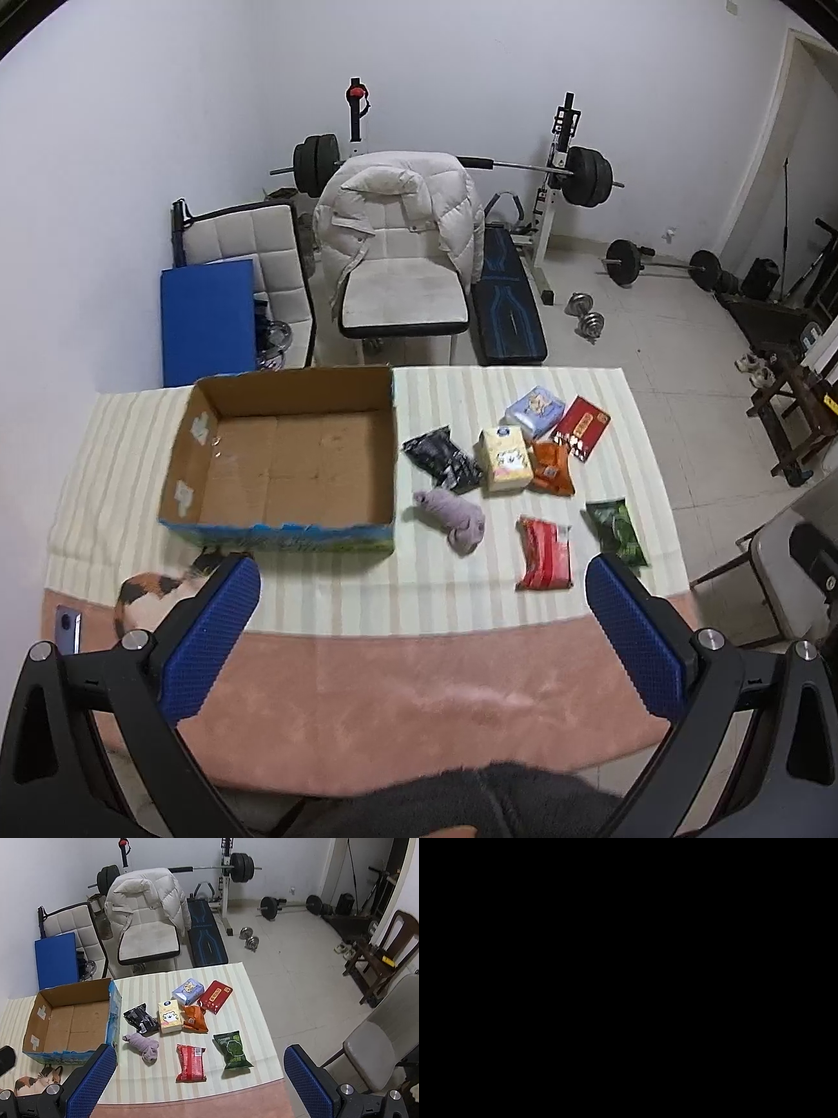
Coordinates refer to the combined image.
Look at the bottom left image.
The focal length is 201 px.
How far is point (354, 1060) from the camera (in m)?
0.780
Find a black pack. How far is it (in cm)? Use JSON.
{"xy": [141, 1017], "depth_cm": 61.9}
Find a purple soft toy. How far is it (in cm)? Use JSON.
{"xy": [143, 1045], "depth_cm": 54.6}
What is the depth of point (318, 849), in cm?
174.8
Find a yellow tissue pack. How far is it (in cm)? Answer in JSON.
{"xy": [170, 1017], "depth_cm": 59.2}
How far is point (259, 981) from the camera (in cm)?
164.4
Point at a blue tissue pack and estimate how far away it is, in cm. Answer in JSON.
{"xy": [188, 992], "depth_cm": 66.8}
